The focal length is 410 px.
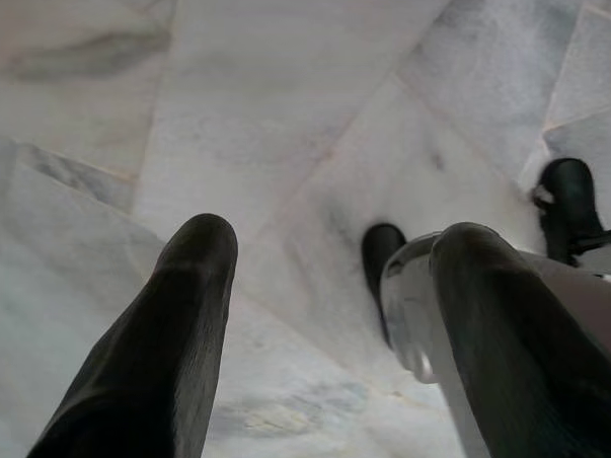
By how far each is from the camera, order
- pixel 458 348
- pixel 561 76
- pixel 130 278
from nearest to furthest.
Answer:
pixel 458 348 → pixel 561 76 → pixel 130 278

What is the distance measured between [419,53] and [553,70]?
181 millimetres

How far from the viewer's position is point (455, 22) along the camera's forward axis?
547mm

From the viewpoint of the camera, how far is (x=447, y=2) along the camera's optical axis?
1.786ft

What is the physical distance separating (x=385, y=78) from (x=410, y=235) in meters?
0.22

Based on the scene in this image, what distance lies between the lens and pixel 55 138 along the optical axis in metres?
0.61

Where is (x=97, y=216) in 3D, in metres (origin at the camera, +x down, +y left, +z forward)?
(-0.019, 0.311, 0.620)

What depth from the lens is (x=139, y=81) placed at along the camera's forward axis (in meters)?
0.58

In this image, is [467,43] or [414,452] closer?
[467,43]

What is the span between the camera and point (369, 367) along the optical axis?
0.62m

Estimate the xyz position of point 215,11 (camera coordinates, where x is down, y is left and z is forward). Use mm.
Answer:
(-295, 121, 554)

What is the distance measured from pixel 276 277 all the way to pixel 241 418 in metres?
0.24

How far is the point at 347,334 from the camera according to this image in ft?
2.01

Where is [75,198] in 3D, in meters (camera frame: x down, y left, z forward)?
(-0.047, 0.345, 0.619)

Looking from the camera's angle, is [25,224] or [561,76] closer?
[561,76]

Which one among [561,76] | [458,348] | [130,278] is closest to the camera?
[458,348]

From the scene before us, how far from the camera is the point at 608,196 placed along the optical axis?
559 mm

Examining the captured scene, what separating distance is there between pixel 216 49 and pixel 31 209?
1.223ft

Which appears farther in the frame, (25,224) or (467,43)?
(25,224)

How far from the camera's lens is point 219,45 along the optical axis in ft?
1.84

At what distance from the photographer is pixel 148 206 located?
0.61 metres

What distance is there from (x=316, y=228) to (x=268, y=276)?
102 mm

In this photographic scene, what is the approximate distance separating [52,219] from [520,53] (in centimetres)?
71.6
